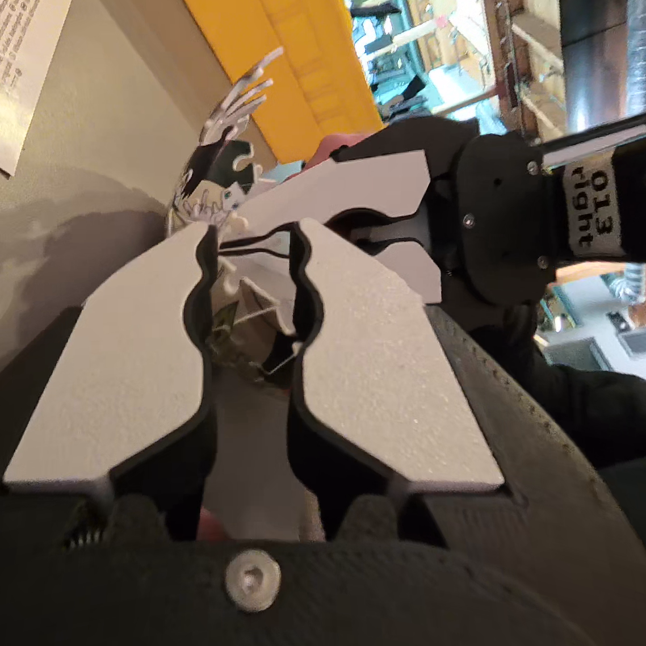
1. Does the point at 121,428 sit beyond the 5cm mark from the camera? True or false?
True
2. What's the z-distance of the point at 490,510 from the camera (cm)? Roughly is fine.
7cm
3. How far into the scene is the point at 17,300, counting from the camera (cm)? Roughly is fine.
12cm
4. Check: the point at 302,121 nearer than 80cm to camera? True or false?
True
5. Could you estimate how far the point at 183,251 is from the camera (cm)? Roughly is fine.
10cm
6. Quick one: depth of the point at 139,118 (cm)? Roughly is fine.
20cm
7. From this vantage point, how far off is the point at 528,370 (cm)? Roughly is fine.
40cm
